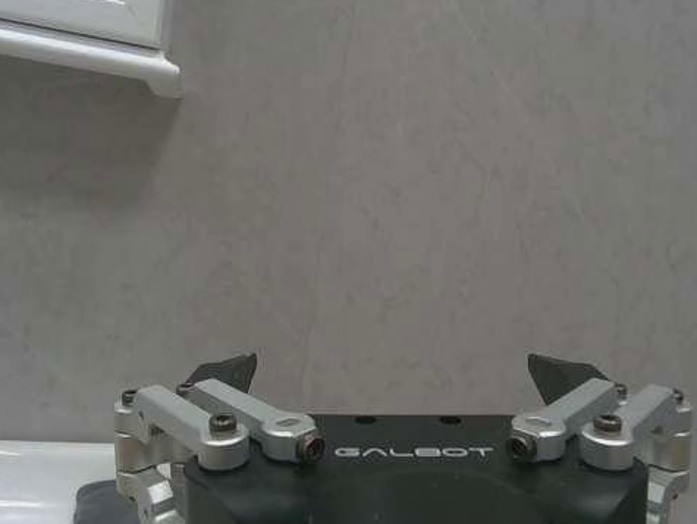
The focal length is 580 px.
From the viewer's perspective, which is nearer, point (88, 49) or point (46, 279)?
point (88, 49)

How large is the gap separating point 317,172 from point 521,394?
368 millimetres

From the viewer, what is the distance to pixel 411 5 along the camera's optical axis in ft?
1.992

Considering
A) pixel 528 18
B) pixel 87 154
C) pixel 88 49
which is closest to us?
pixel 88 49

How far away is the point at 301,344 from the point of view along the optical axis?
0.635m

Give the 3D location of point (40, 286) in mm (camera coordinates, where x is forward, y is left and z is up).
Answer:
(564, 301, -24)

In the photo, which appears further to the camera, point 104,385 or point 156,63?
point 104,385

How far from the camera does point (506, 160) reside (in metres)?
0.657

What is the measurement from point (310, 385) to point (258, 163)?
250 mm

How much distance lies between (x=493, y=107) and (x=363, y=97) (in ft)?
0.510

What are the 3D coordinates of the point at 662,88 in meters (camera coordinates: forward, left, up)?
(0.692, -0.396, 0.218)

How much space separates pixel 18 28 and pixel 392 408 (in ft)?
1.712

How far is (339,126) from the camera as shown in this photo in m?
0.610

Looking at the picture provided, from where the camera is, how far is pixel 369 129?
0.617 metres

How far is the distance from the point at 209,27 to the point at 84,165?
0.606 feet

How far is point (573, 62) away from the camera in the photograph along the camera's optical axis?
0.659m

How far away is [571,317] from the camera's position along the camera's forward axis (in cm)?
70.5

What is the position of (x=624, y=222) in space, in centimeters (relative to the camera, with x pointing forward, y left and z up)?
(70.4, -34.8, 5.0)

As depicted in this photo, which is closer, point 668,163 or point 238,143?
point 238,143

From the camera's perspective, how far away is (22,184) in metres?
0.547

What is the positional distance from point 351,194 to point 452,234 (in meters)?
0.128

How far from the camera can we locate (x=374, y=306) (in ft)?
2.123

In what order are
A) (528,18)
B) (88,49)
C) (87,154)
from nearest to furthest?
(88,49)
(87,154)
(528,18)
